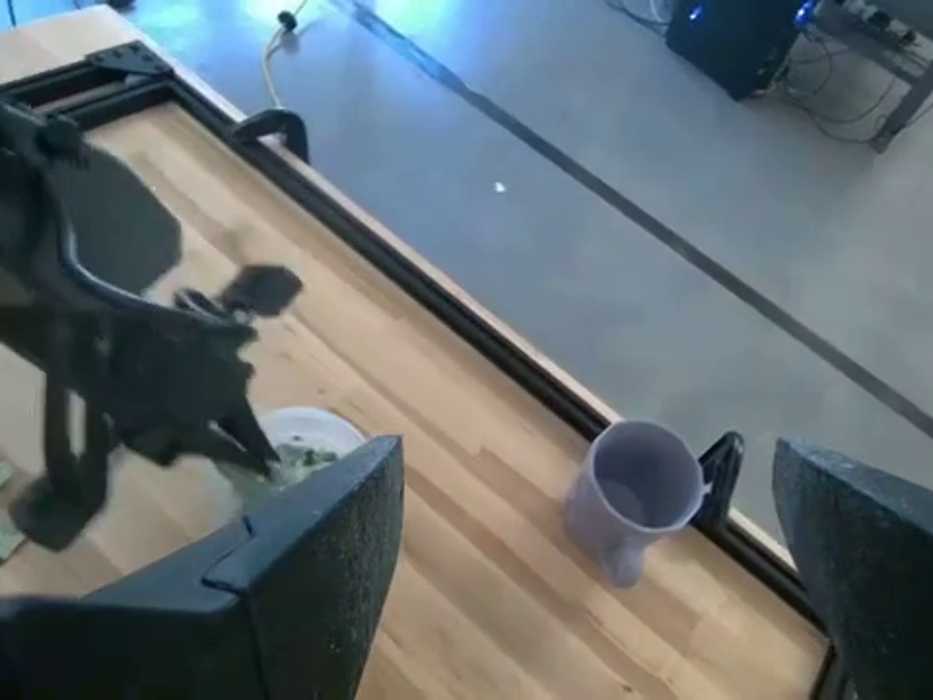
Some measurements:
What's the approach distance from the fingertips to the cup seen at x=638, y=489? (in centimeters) around 34.4 centimeters
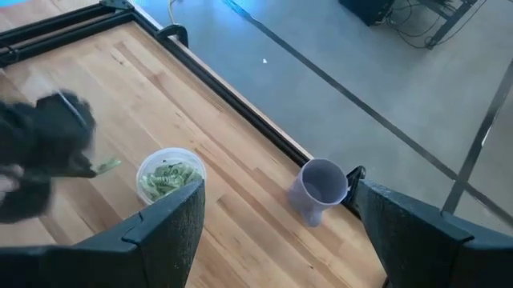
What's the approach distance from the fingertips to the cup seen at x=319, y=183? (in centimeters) around 35.2 centimeters
